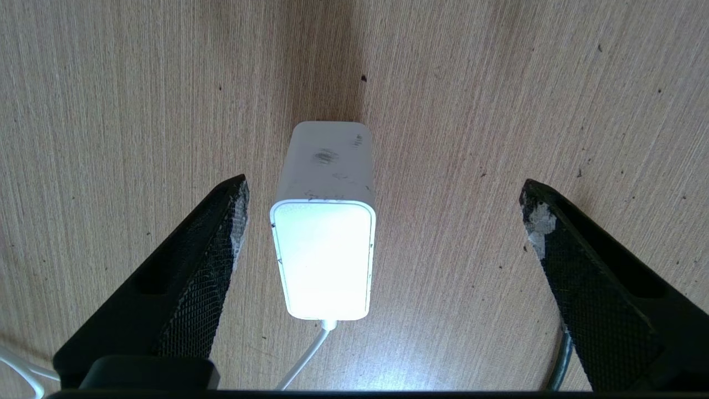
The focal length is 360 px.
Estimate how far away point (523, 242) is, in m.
0.152
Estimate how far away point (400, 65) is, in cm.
12.7
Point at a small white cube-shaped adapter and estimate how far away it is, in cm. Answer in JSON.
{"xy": [323, 220], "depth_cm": 9.2}
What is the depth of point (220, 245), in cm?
9.2
